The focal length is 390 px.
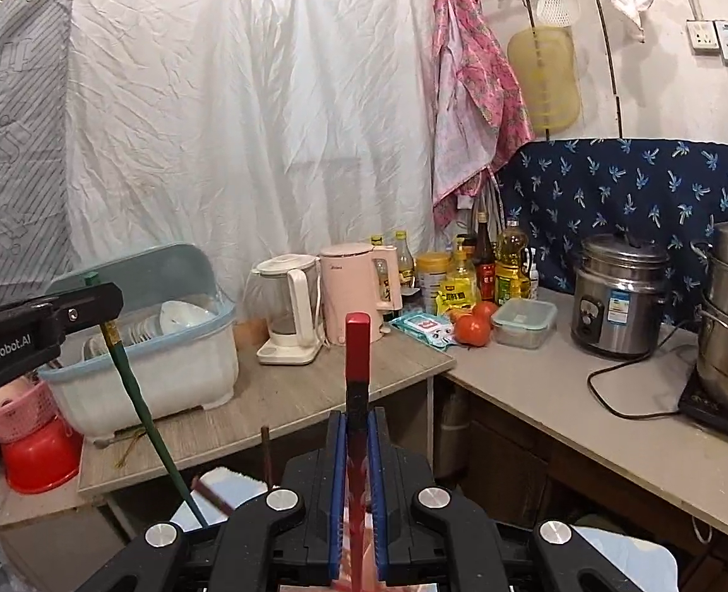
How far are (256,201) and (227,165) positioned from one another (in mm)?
119

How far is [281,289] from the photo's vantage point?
0.920 meters

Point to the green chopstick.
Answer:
[139,400]

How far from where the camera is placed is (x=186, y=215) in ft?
2.777

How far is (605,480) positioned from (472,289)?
0.611 meters

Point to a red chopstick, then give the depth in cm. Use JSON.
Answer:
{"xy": [357, 344], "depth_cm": 10.5}

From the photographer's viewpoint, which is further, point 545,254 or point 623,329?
point 545,254

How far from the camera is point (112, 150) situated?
71.6 cm

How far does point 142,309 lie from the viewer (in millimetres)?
790

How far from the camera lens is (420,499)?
7.2cm

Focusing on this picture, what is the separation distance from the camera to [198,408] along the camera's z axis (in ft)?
2.382

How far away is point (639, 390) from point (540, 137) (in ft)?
3.059

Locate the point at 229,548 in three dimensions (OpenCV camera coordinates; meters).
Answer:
(-0.024, 0.045, 0.057)

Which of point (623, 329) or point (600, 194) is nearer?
point (623, 329)

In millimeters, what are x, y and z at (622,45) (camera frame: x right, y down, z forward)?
(790, -793, 819)

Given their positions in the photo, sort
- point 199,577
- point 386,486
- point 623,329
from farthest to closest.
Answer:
point 623,329, point 386,486, point 199,577

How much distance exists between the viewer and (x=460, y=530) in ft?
0.205

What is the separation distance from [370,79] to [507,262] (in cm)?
67.7

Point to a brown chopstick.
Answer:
[266, 459]

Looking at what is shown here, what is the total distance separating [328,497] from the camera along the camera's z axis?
0.254 feet
